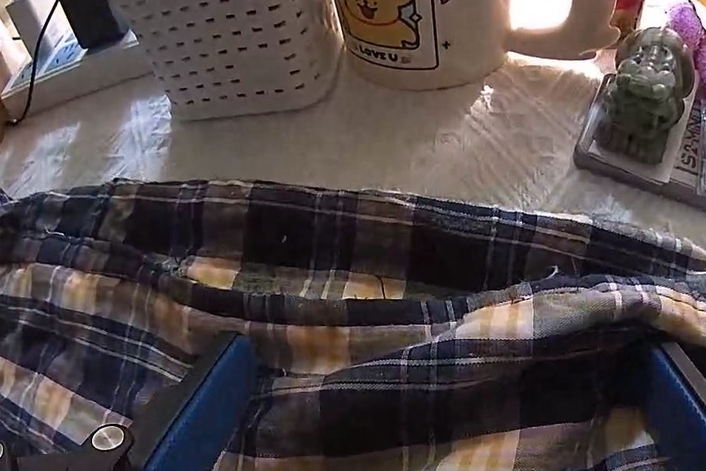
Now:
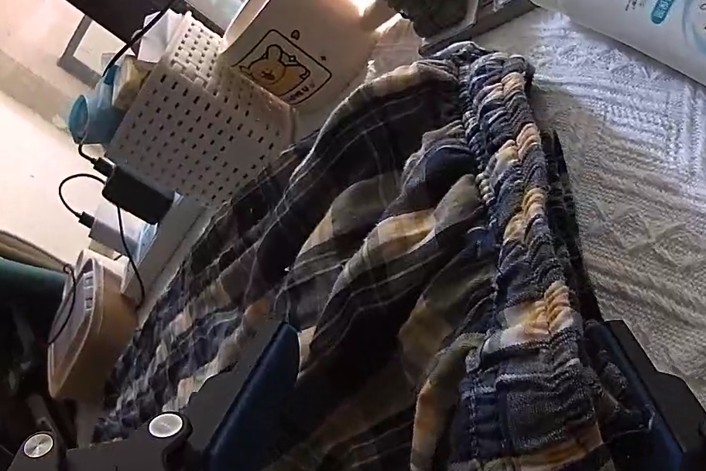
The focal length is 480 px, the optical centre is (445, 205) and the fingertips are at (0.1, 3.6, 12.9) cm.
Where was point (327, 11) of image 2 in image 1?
out of view
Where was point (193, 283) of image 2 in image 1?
[122, 250]
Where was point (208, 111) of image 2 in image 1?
out of view
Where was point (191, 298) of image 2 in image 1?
[109, 273]
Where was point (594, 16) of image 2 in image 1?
out of view
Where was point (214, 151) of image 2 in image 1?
[230, 44]
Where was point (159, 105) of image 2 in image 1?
out of view
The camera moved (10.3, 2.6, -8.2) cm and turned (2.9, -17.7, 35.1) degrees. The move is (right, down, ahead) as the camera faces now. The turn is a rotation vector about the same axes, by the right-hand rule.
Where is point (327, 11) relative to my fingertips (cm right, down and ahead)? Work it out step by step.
Same point in image 1: out of view, so can't triangulate
Estimated depth ≈ 28.6 cm
Right of the camera ≈ -7.7 cm
Down from the camera ≈ -12.6 cm
Offset = (right, down, depth) - fingertips = (-7.7, -12.6, 28.6) - (0.1, 3.6, 12.9) = (-7.8, -16.2, 15.7) cm
If I closed now, would that point be between the fingertips? no
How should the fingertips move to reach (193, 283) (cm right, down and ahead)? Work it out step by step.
Same point in image 1: (122, 250)
Lens distortion: large, but it mostly cancels out here
Without the rotation = (122, 250) rotated by (-2.9, 17.7, -35.1) degrees = (373, 384)
Disparity in x = 373 - 193 = 180 px
Pixels from centre = 373 - 445 = -72 px
Depth = (focal length · move right - pixels from centre · move ahead) / disparity = (480 · 10.3 - (-72) · (-8.2)) / 180 = (4944 - 590.4) / 180 = 4353.6 / 180 = 24.2 cm
Right of the camera ≈ -14.3 cm
Down from the camera ≈ 4.4 cm
Offset = (right, down, depth) - fingertips = (-14.3, 4.4, 24.2) - (0.1, 3.6, 12.9) = (-14.4, 0.8, 11.3) cm
If I closed now, would that point be between the fingertips? no
